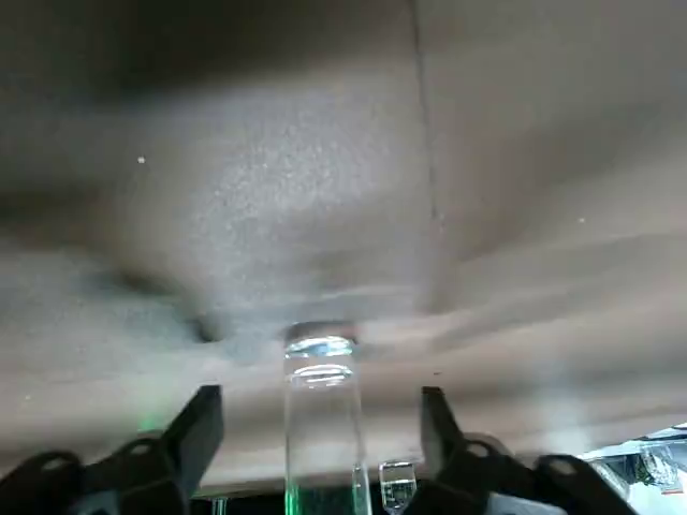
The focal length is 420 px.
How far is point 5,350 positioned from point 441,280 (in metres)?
0.137

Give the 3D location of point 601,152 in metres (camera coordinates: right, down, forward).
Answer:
(0.048, -0.021, 0.078)

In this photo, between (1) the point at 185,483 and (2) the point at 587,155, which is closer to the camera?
(2) the point at 587,155

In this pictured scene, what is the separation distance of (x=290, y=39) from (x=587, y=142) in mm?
56

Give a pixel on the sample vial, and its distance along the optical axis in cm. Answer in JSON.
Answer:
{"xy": [319, 370], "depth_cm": 14.6}

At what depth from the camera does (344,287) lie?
11.5 cm

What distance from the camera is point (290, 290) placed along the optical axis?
11.4 centimetres

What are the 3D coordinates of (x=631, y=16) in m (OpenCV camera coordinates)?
(0.038, -0.033, 0.055)

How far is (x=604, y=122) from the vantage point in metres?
0.071

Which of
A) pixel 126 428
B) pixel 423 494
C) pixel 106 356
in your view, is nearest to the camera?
pixel 423 494

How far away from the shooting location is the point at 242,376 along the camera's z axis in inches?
7.03

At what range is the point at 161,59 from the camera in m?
0.054

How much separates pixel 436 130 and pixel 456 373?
16.7 cm

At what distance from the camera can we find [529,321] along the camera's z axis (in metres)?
0.154

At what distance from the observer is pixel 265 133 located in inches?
2.61

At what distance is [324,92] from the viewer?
0.061m

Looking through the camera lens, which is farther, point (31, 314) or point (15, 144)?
point (31, 314)

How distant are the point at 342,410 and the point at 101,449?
0.874 feet
